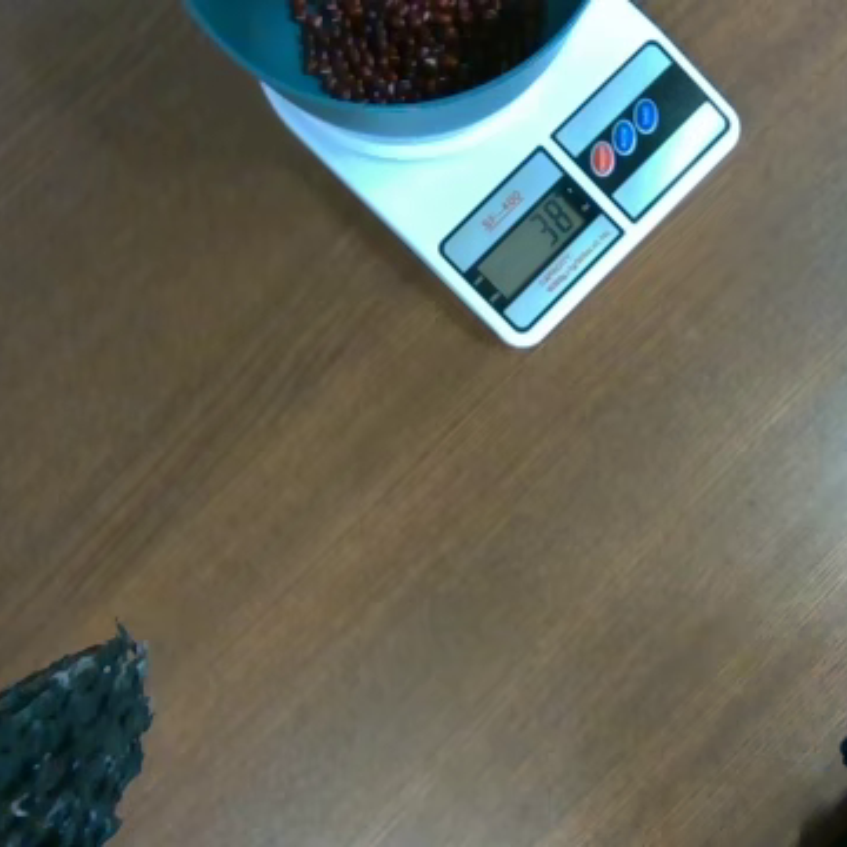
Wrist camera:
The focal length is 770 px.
Report the distance the white scale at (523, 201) lies ahead of the fingertips along the gripper's heading. Give it in mm.
=> 287 millimetres
Could you tell me how far to the left or right the white scale is from the fingers, in mm?
=> right by 5 millimetres
